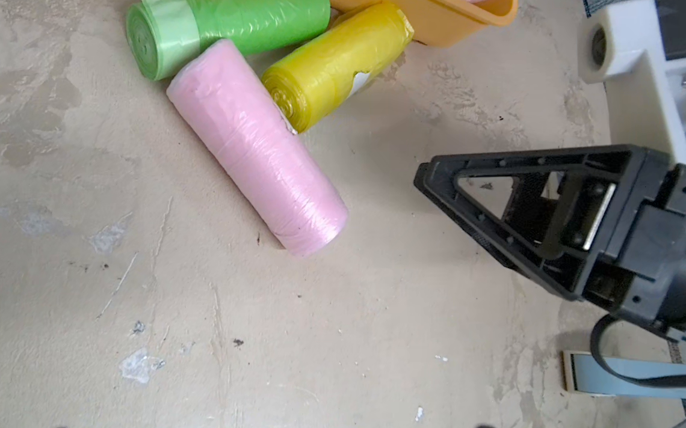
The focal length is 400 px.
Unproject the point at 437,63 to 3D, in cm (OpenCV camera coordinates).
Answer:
(9.2, -14.6, 43.9)

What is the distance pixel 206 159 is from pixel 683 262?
0.249 m

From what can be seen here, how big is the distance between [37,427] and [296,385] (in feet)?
0.493

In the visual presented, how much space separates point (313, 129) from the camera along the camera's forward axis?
0.319 metres

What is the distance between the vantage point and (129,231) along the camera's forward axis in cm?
21.7

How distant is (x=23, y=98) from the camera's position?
0.632 feet

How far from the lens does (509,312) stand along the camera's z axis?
43.4cm

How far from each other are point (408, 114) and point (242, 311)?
0.780 ft

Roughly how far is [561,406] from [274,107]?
0.413 m

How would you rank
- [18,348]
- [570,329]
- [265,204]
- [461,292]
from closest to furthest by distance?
[18,348]
[265,204]
[461,292]
[570,329]

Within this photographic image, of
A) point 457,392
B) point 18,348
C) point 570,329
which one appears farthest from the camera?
point 570,329

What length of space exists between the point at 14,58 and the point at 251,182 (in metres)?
0.146

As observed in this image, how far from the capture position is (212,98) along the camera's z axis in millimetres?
228

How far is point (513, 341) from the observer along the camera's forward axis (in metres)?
0.427

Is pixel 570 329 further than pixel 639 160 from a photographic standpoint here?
Yes

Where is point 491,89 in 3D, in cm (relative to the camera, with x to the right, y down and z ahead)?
(16.4, -13.4, 50.0)

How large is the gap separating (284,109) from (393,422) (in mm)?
232

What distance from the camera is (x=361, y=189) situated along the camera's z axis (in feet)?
1.115

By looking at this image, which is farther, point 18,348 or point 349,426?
point 349,426

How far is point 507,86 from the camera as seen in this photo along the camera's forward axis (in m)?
0.526

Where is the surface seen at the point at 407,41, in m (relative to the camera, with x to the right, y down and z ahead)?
(0.048, -0.132, 0.343)

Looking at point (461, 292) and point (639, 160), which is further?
point (461, 292)

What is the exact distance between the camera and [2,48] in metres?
0.190
